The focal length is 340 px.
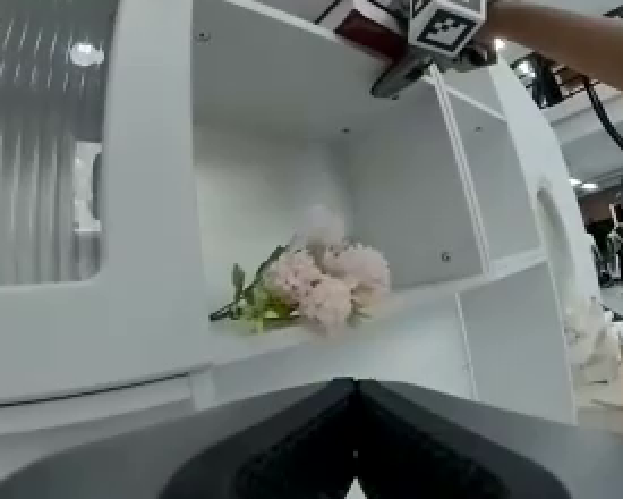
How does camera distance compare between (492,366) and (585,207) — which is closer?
(492,366)

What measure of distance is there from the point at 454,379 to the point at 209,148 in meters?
0.707

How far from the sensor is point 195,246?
8.61 inches

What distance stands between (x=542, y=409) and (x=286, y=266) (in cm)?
73.7

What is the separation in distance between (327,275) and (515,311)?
60.9 centimetres

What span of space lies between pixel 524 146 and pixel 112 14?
169.8 cm

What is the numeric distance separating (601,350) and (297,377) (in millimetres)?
1271

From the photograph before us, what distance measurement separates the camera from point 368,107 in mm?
526

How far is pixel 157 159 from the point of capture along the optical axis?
213mm

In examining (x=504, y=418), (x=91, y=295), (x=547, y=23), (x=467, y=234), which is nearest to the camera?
(x=504, y=418)

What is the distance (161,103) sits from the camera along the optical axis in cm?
22.0

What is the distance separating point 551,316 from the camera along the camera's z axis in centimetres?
61.6

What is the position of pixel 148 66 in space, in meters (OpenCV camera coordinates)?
(-0.120, -0.128, 0.217)

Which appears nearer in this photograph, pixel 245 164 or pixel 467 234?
pixel 467 234

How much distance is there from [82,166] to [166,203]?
5.6 cm

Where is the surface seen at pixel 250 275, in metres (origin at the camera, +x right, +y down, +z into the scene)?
(-0.090, 0.039, 0.506)

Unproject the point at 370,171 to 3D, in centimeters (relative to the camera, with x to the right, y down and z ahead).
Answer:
(10.6, -14.2, 60.1)

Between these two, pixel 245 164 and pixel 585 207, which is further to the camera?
pixel 585 207

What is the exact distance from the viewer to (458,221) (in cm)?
47.1

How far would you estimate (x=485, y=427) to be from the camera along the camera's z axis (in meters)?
0.074

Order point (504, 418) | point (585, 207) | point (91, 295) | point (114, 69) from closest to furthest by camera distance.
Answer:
point (504, 418)
point (91, 295)
point (114, 69)
point (585, 207)

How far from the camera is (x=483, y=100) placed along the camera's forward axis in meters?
0.672

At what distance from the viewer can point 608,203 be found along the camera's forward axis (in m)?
4.382
